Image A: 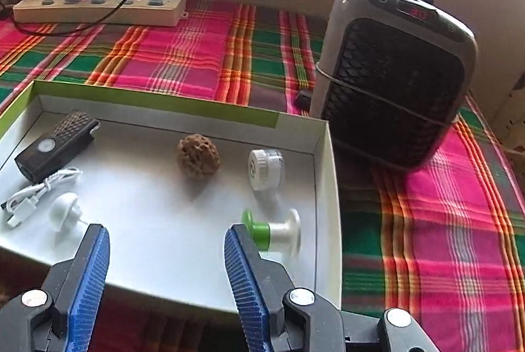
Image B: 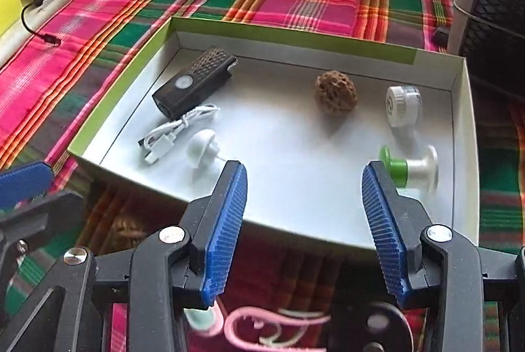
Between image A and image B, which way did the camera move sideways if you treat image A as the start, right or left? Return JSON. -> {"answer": "left"}
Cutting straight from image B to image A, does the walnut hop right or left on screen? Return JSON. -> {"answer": "left"}
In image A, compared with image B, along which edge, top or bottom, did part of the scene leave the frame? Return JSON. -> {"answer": "bottom"}
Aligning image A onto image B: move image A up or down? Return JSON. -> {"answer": "up"}
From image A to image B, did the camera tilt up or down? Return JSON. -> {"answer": "down"}
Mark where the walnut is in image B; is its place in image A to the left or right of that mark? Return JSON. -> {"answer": "left"}
